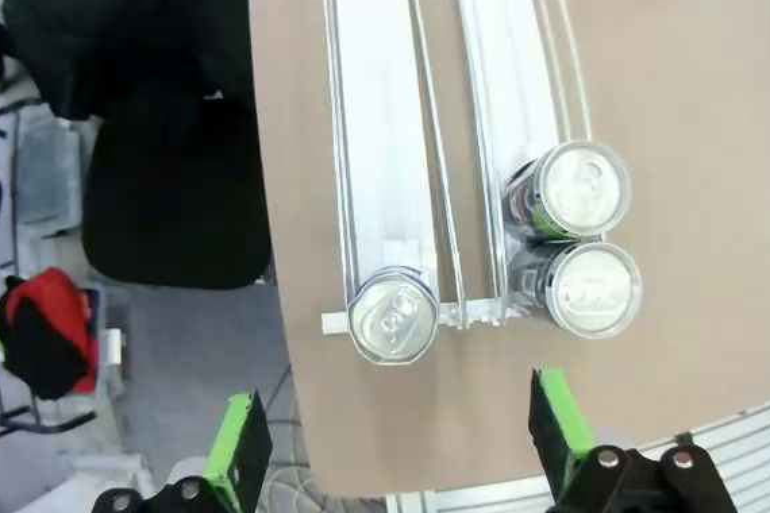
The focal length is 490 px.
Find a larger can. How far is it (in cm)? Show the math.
Pixel: (395, 307)
Opposite edges: (349, 315), (438, 315)
Size in pixels = 438 - 349 = 89 px
Actual size ≈ 4.9 cm
Distance = focal length · actual size / size in pixels = 490 · 4.9 / 89 = 27.0 cm
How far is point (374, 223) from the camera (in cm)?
40.7
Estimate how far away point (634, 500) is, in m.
0.084
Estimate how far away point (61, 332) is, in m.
1.138
